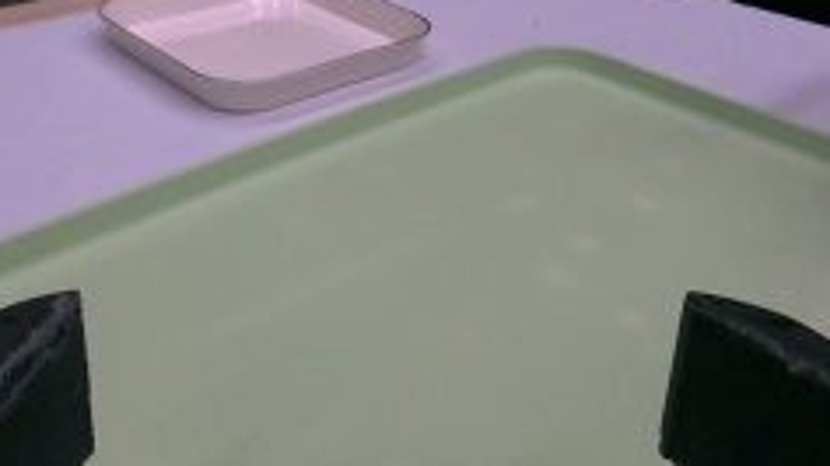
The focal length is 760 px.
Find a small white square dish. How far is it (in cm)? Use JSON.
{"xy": [264, 36], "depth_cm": 45.8}
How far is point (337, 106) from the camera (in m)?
0.383
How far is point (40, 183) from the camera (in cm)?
32.3
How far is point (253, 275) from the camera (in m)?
0.269
